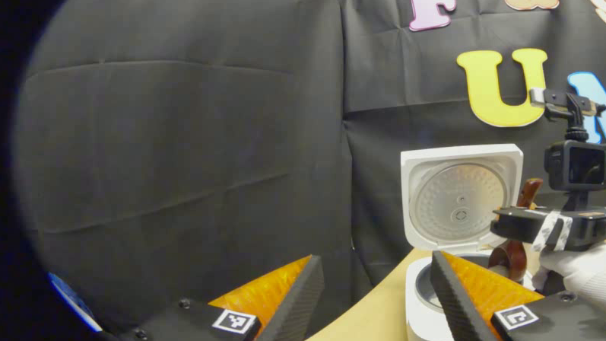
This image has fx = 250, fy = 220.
larger camera distance point (362,104) or point (474,272) = point (362,104)
white rice cooker position in the image = (427,332)
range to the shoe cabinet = can't see any shoe cabinet
